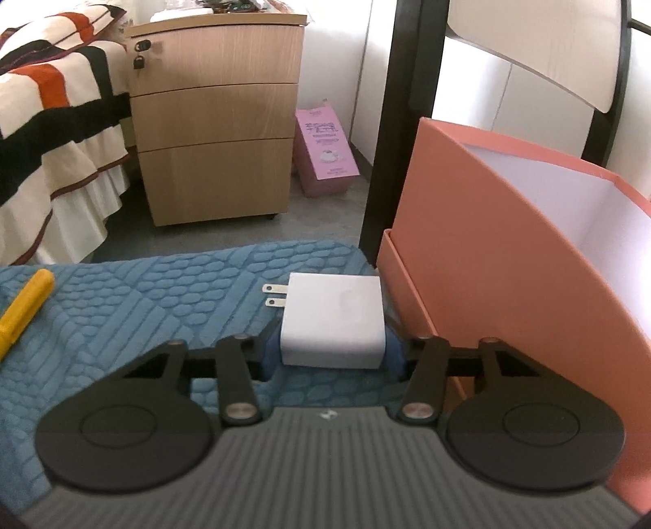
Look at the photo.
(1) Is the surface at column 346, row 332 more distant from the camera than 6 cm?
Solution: Yes
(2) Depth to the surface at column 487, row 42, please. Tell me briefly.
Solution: In this image, the depth of the surface at column 487, row 42 is roughly 16.8 cm.
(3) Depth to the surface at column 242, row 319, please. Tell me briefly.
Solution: Looking through the camera, the surface at column 242, row 319 is about 18.4 cm away.
